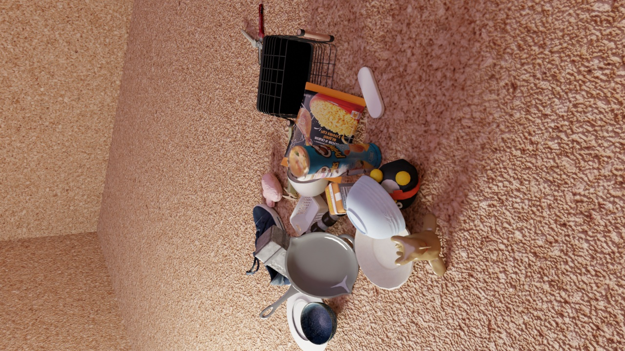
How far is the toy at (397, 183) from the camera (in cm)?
98.2
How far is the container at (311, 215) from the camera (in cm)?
126.8
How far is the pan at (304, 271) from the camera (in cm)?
119.1
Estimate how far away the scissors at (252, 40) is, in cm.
150.3
